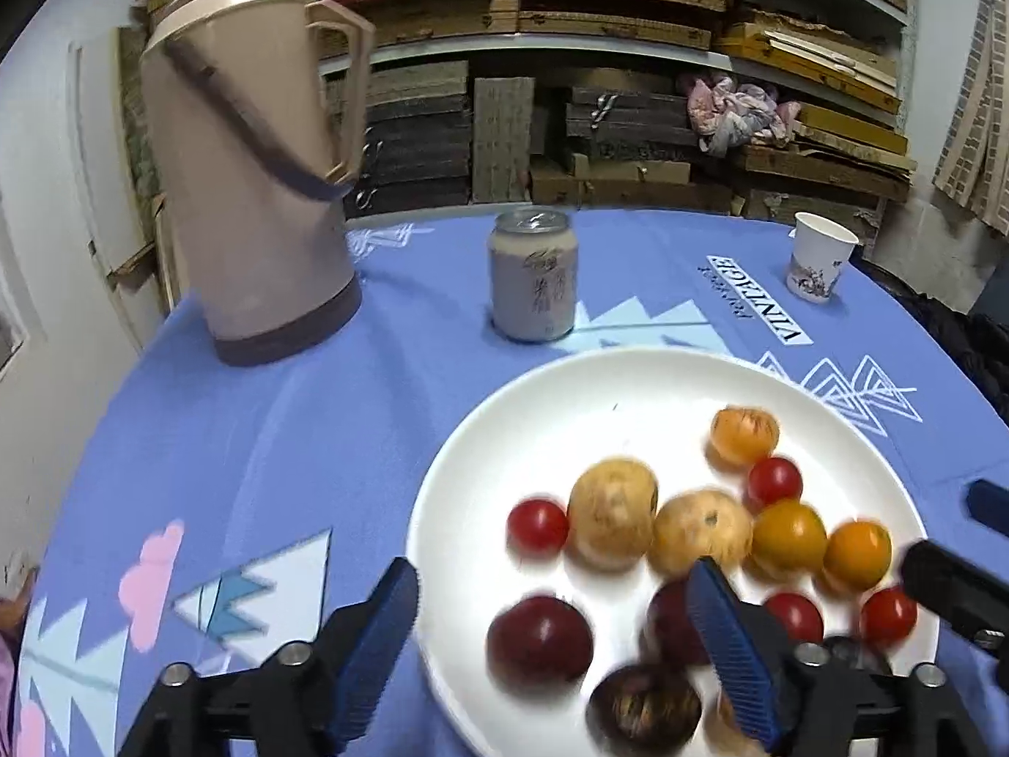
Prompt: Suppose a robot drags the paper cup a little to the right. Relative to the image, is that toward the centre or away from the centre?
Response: away from the centre

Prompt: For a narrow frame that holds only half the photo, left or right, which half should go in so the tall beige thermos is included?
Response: left

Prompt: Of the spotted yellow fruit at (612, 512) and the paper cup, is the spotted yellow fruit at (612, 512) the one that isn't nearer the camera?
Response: no

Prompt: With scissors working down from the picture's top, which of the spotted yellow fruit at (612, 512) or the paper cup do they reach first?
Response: the paper cup

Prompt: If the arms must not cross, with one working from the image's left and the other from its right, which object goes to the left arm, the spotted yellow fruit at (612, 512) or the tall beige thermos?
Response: the tall beige thermos

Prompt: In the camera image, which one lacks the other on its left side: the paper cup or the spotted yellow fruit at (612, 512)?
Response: the spotted yellow fruit

